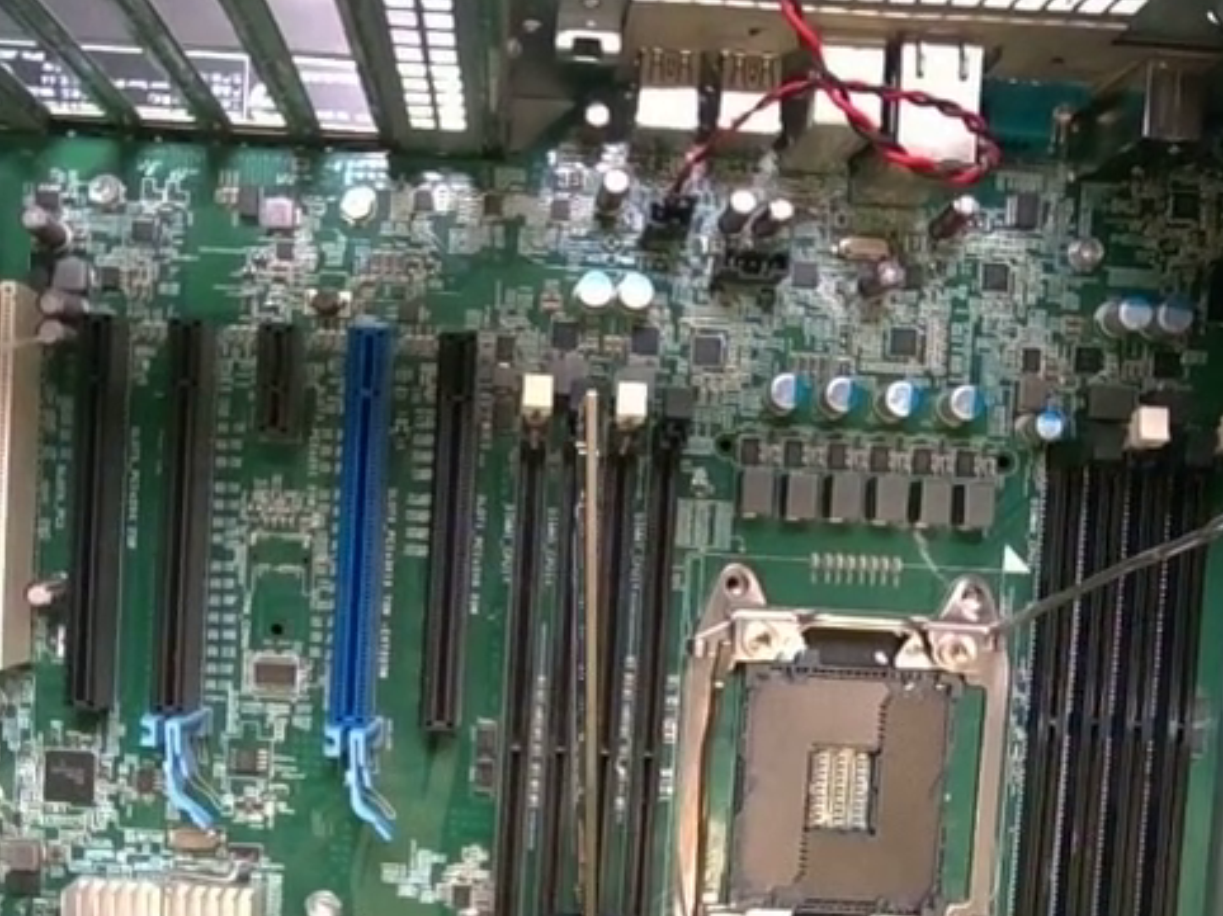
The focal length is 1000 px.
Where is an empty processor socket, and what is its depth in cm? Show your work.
Position in the image: (838, 803)
Edge pixels: (830, 914), (850, 672)
Apparent span = √((850 - 830)² + (914 - 672)²) = 243 px
Physical span ≈ 5.8 cm
Distance = focal length × physical span / apparent span = 1000 × 5.8 / 243 = 23.9 cm
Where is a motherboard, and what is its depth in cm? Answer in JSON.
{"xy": [290, 866], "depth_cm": 23.8}
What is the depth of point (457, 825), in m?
0.239
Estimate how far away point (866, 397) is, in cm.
23.5
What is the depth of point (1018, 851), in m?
0.239
